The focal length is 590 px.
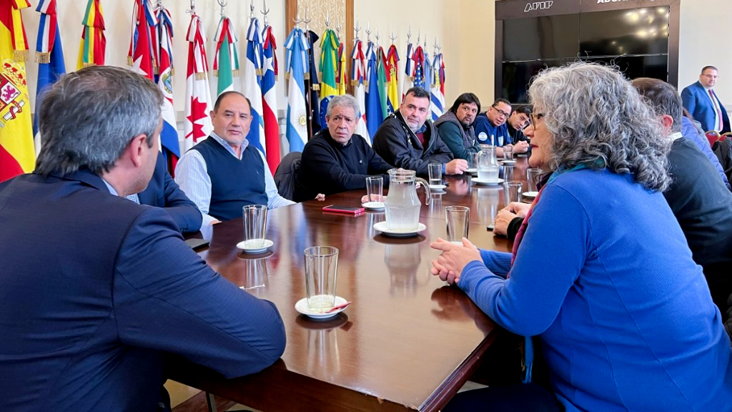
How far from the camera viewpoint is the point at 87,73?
101 centimetres

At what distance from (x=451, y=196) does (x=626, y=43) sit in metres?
6.00

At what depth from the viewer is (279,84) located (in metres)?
5.40

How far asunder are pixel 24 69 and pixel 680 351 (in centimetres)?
344

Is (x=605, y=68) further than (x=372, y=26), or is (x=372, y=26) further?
(x=372, y=26)

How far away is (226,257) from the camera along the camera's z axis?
1620 mm

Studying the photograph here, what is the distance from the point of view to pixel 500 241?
5.92 ft

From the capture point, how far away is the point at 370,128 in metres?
6.56

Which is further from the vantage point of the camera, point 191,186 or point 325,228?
point 191,186

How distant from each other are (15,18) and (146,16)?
0.88 metres

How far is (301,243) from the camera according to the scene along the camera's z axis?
1.77m

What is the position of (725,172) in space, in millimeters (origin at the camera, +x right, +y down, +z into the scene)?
(1926, -178, 3135)

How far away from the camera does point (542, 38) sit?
25.8 ft

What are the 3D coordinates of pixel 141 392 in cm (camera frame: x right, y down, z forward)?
(-39, 32, 101)

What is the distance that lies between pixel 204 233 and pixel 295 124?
11.3ft

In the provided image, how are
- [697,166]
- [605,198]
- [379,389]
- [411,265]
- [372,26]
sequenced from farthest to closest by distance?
[372,26] > [697,166] > [411,265] > [605,198] > [379,389]

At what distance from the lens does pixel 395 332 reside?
1090 mm

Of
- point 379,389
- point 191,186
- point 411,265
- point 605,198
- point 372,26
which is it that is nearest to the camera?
point 379,389

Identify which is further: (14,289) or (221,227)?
(221,227)

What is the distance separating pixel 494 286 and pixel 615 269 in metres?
0.23

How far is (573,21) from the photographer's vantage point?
304 inches

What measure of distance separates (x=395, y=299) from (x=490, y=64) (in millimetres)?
8166

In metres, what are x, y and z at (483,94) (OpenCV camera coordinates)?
(1.80, -1.71, 8.95)
